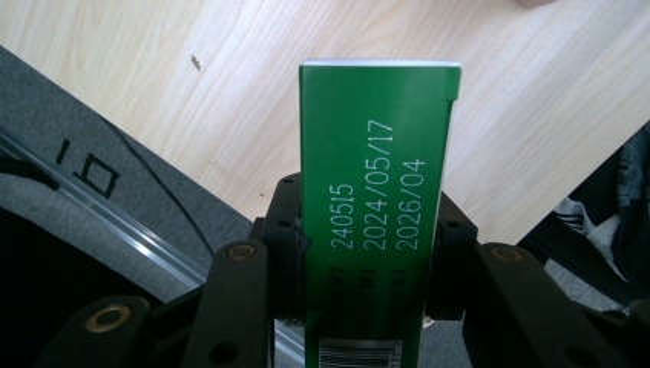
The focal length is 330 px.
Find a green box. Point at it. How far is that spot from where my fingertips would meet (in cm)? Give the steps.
Where the fingertips would meet: at (353, 206), depth ≈ 11.4 cm
Green box: at (376, 103), depth ≈ 6.7 cm
Forward = object depth − fingertip depth = 6.7 − 11.4 = -4.7 cm
Right of the fingertips ≈ 0.1 cm
Down from the fingertips ≈ -2.4 cm
Total distance = √(forward² + right² + down²) = √((-4.7)² + 0.1² + (-2.4)²) = 5.3 cm
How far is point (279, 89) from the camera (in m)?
0.334
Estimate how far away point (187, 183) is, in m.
1.073
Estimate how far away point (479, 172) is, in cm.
33.5
